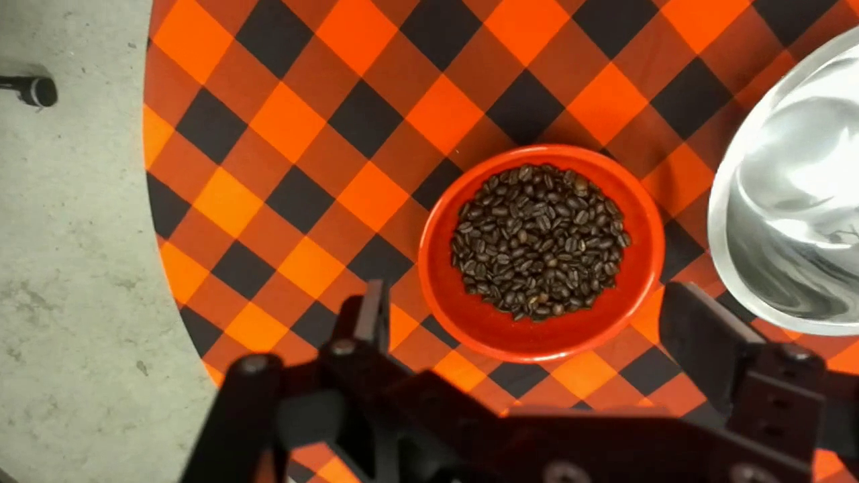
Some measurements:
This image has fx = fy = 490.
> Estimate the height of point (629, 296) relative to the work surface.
5.1 centimetres
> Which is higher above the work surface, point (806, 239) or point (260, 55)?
point (806, 239)
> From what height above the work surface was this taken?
35.0 centimetres
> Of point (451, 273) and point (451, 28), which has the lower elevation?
point (451, 28)
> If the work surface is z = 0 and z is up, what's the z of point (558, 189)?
2.5 centimetres
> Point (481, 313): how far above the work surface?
2.9 centimetres
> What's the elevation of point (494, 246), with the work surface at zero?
2.6 centimetres
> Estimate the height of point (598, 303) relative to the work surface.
3.8 centimetres
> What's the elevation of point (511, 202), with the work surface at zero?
2.5 centimetres
